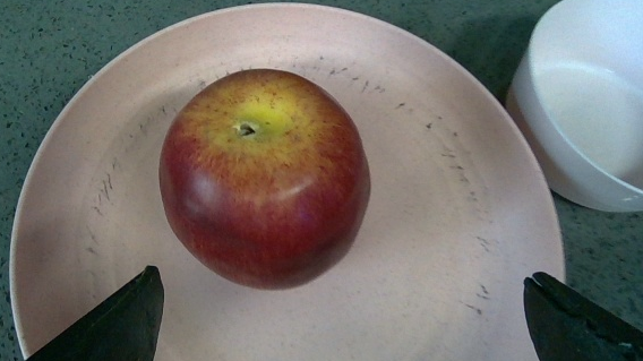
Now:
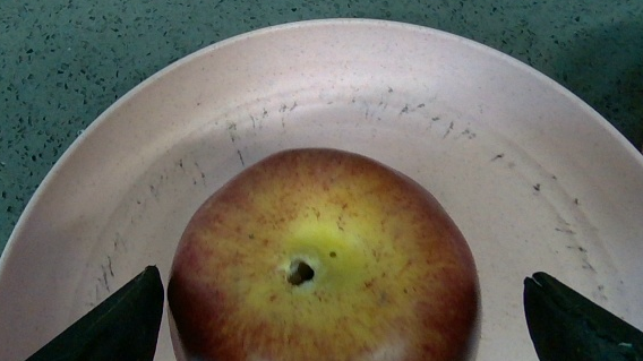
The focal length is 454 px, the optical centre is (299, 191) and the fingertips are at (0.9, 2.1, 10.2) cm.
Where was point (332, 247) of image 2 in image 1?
[267, 119]
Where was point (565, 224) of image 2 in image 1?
[448, 151]
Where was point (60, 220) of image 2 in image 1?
[73, 142]
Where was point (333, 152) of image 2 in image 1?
[268, 69]
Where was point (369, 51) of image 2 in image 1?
[304, 28]
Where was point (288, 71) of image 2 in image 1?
[244, 43]
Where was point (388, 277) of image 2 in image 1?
[299, 128]
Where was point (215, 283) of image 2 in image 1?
[194, 135]
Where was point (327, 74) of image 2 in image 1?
[274, 45]
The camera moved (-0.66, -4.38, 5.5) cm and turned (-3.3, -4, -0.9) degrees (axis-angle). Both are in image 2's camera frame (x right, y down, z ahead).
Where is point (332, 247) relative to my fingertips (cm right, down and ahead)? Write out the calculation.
Same point in image 1: (267, 119)
Lens distortion: small
With the camera's turn undone = (267, 119) rotated by (3.3, 4, 0.9) degrees = (300, 92)
Shift in y = 92 - 247 = -155 px
Pixels from centre = 92 - 191 = -99 px
Depth = (focal length × move down - pixels from centre × move ahead) / shift = (454 × (-4.38) - (-99) × 5.5) / (-155) = (-1988.52 - (-544.5)) / (-155) = -1444.02 / (-155) = 9.3 cm
Right of the camera = (x - centre x) × depth / focal length = (332 - 299) × 9.3 / 454 = 0.7 cm
Down from the camera = (y - centre y) × depth / focal length = (247 - 191) × 9.3 / 454 = 1.1 cm
From the fingertips = (right, down, depth) - fingertips = (0.7, 1.1, 9.3) - (0.9, 2.1, 10.2) = (-0.2, -1.0, -0.9) cm
Would the fingertips close on that exact spot? maybe
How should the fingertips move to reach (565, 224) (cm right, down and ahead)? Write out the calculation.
Same point in image 1: (448, 151)
Lens distortion: small
With the camera's turn undone = (448, 151) rotated by (3.3, 4, 0.9) degrees = (486, 126)
Shift in y = 126 - 224 = -98 px
Pixels from centre = 126 - 191 = -65 px
Depth = (focal length × move down - pixels from centre × move ahead) / shift = (454 × (-4.38) - (-65) × 5.5) / (-98) = (-1988.52 - (-357.5)) / (-98) = -1631.02 / (-98) = 16.6 cm
Right of the camera = (x - centre x) × depth / focal length = (565 - 299) × 16.6 / 454 = 9.7 cm
Down from the camera = (y - centre y) × depth / focal length = (224 - 191) × 16.6 / 454 = 1.2 cm
From the fingertips = (right, down, depth) - fingertips = (9.7, 1.2, 16.6) - (0.9, 2.1, 10.2) = (8.8, -0.9, 6.4) cm
Would the fingertips close on that exact spot? no
